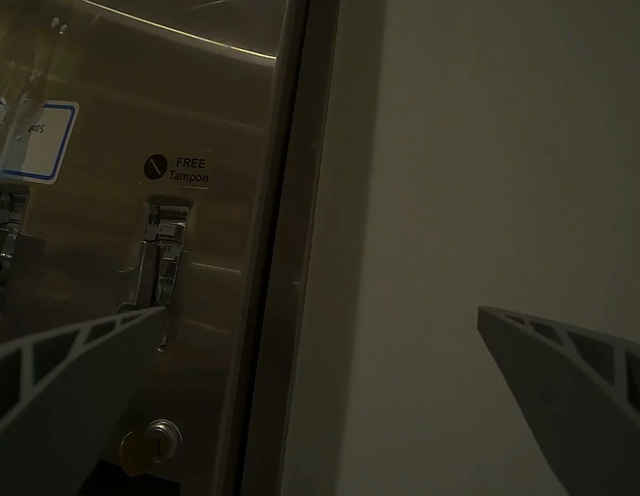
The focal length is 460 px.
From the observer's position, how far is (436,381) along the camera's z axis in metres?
0.280

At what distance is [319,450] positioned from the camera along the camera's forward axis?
0.284 meters

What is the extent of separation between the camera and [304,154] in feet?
1.028

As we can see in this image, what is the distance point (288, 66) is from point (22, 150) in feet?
0.636

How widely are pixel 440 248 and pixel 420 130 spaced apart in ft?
0.270

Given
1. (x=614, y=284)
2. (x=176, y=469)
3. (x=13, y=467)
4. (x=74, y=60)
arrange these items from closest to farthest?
1. (x=13, y=467)
2. (x=176, y=469)
3. (x=614, y=284)
4. (x=74, y=60)

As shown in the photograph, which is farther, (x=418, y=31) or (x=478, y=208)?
(x=418, y=31)

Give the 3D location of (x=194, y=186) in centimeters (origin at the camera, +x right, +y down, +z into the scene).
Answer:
(-7.4, -3.5, 26.7)

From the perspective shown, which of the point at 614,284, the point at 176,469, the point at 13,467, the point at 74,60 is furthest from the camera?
the point at 74,60

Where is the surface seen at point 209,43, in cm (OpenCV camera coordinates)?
(-7.2, -13.0, 28.1)

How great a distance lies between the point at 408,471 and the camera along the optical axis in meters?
0.273

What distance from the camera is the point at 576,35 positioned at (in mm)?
296

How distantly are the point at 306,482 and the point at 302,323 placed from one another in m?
0.095

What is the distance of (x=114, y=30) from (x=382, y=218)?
230 millimetres

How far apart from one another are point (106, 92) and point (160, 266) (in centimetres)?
12.8

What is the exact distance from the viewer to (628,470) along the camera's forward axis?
6.3 cm

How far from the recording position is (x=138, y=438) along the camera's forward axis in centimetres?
24.0

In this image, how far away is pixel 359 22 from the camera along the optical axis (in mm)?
327

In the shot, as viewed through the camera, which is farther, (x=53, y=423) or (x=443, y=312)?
(x=443, y=312)

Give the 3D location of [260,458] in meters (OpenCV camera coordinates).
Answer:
(-0.036, 0.128, 0.282)

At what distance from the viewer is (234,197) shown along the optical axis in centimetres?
26.1

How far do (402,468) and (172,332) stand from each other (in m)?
0.155

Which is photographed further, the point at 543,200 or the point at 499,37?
the point at 499,37
